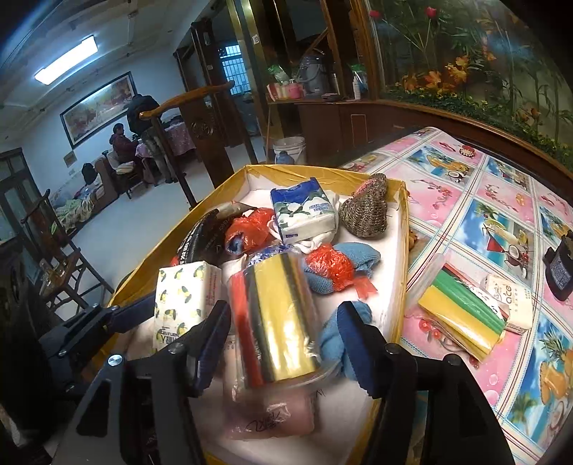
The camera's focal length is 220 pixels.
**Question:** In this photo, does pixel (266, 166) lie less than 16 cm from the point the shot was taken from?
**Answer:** No.

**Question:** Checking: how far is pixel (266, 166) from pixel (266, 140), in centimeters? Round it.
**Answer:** 199 cm.

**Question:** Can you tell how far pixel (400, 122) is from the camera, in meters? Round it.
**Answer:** 1.07 m.

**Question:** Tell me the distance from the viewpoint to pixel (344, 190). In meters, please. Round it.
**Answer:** 0.28 m.

